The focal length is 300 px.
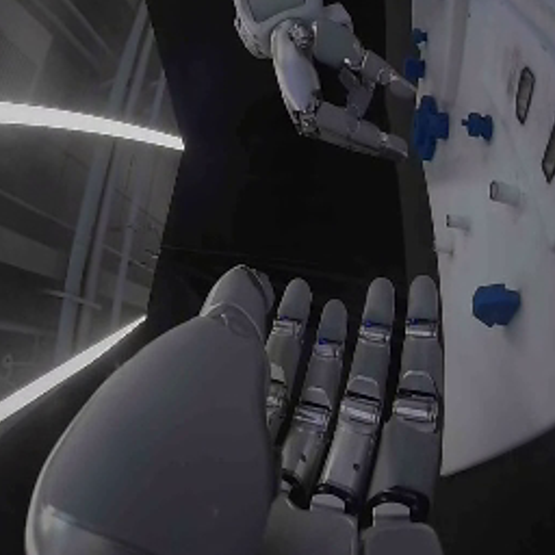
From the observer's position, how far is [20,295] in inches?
65.58

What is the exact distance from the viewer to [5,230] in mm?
1528

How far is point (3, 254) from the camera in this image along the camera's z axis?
4.994 ft

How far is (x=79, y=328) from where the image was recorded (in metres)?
1.967
